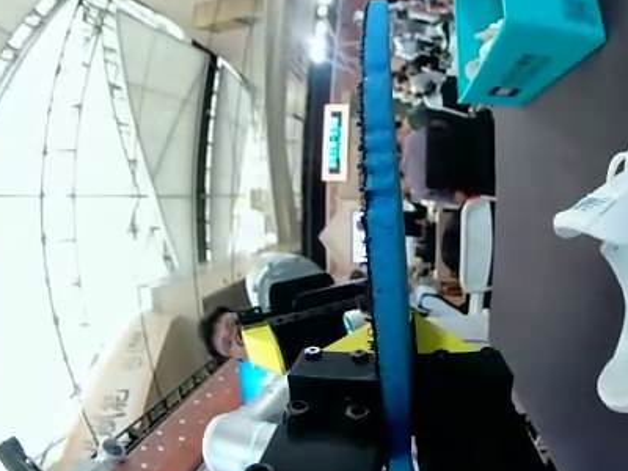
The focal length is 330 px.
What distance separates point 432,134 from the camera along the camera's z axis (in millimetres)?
1636

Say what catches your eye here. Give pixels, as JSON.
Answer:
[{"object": "insole", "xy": [377, 251]}]

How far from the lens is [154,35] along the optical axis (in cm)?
466.6

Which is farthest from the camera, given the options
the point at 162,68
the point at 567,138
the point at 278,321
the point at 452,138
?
the point at 162,68

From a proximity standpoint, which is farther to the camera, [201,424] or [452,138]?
[201,424]

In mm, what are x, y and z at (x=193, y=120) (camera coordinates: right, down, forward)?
(-2505, -2158, 6034)

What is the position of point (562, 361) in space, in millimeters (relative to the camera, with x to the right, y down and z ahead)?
(369, 217, 384)

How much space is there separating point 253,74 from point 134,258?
13.433 ft

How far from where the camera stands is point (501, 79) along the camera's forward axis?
0.431 metres

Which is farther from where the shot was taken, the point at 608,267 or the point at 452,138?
the point at 452,138

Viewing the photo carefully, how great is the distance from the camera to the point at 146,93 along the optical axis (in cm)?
481.6

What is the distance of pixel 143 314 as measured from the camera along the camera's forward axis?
478.4 cm

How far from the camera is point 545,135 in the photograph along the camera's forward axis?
1.486 feet

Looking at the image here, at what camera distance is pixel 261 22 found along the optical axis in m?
5.588

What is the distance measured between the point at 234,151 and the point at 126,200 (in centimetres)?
262.2

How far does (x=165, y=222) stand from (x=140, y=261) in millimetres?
907

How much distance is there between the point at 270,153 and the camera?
6606 millimetres

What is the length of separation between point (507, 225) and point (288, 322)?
65.2 centimetres
